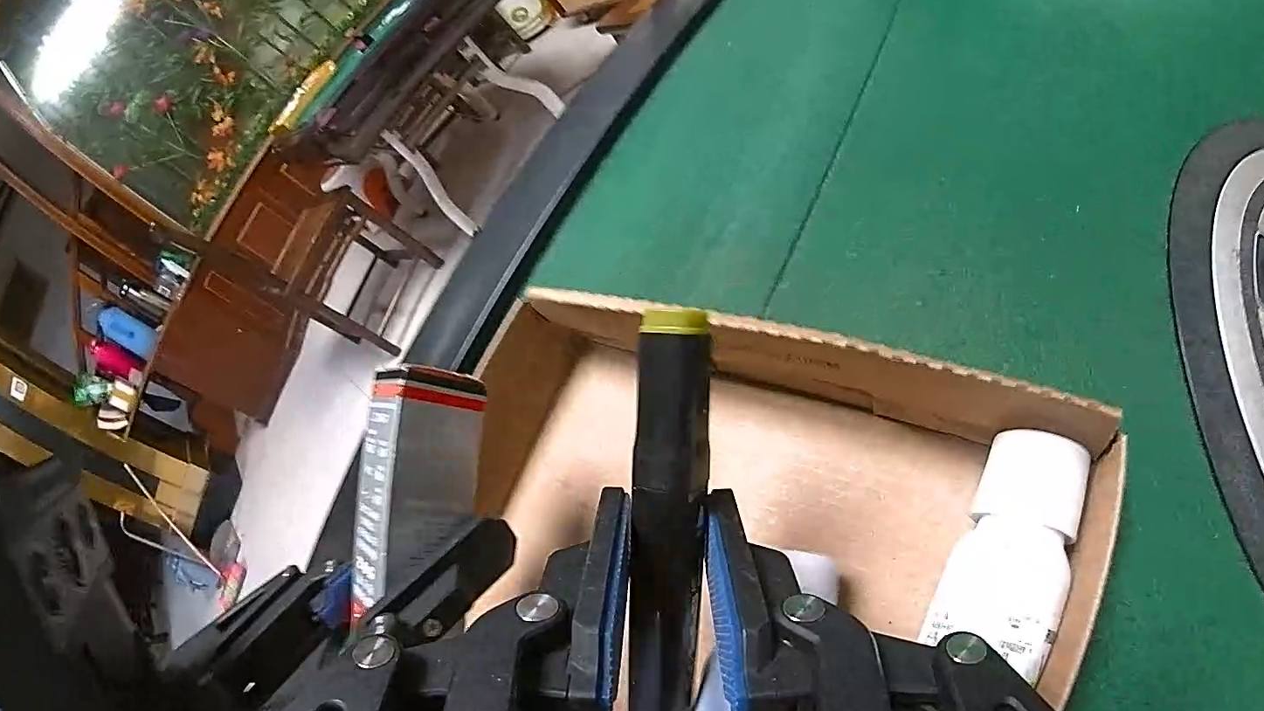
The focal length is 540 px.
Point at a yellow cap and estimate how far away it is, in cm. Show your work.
Position in the image: (690, 323)
Edges: (641, 321), (707, 321)
Size in the image = 707 - 641 = 66 px
True size ≈ 1.4 cm
Distance from the camera = focal length * true size / size in the image = 540 * 1.4 / 66 = 11.5 cm
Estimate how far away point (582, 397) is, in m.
0.211
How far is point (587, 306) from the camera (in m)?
0.179
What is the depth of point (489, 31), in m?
2.215
